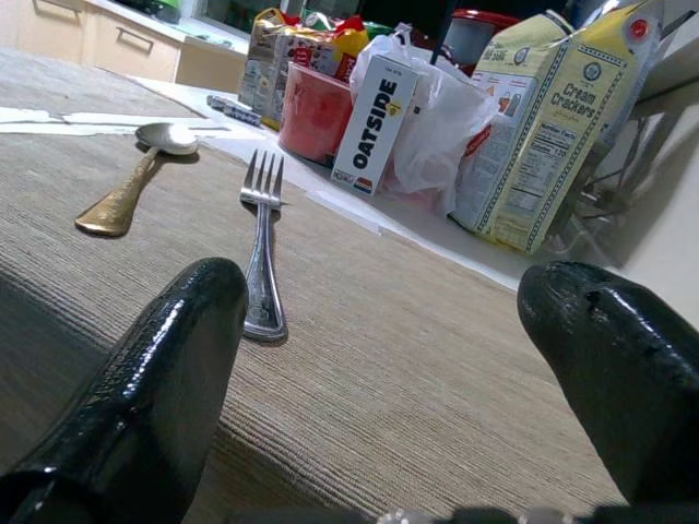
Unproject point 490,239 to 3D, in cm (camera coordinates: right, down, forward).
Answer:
(13.7, -1.6, 41.7)

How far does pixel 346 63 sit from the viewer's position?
0.542 meters

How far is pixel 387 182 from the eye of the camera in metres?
0.434

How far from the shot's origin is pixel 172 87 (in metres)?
0.563

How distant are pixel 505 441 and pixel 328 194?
0.845 ft

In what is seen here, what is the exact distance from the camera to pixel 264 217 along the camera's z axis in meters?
0.254

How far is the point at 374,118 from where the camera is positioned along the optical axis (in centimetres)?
39.8

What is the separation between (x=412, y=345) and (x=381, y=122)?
26.2cm

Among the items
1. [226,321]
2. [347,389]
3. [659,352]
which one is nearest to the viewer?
[659,352]

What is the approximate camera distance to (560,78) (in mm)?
365

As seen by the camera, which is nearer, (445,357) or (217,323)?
(217,323)

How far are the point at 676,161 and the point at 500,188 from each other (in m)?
0.137

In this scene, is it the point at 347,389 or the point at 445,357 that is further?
the point at 445,357

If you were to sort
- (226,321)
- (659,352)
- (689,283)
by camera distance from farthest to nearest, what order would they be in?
1. (689,283)
2. (226,321)
3. (659,352)

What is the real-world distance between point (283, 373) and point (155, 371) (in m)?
0.083

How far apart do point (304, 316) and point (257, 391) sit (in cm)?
5.1

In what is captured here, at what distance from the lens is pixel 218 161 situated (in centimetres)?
33.6

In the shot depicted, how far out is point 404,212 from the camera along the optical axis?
1.363 ft

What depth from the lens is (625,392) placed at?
7.0cm

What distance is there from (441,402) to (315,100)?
1.168 feet

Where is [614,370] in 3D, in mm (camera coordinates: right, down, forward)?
(44, 19, 72)

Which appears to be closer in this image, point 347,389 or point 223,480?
point 223,480

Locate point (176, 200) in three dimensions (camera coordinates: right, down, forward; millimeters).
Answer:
(-92, -30, 237)
